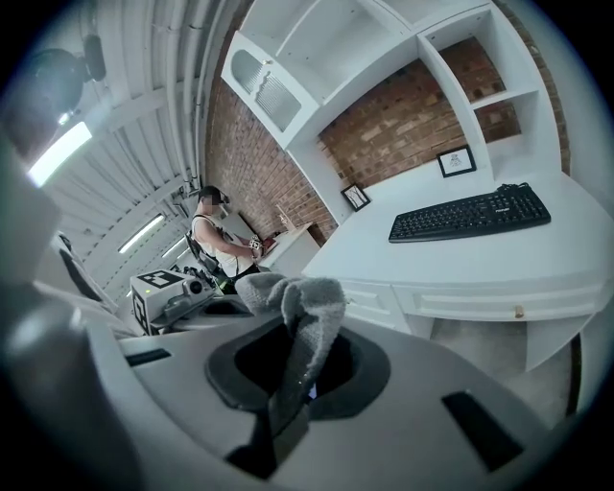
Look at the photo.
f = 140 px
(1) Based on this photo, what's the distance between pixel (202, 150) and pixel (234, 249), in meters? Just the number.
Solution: 1.86
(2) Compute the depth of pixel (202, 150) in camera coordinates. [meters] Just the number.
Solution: 1.78
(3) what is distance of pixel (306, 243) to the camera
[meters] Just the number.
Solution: 1.36
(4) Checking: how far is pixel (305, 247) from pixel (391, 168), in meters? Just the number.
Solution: 0.94
